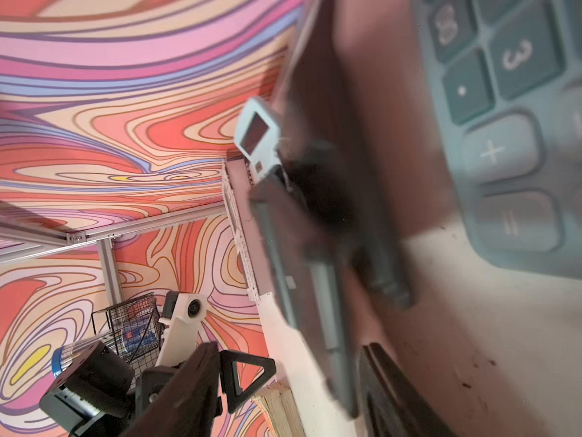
The straight-line distance between the gripper tips and the top calculator located at <539, 70> is 4 in.
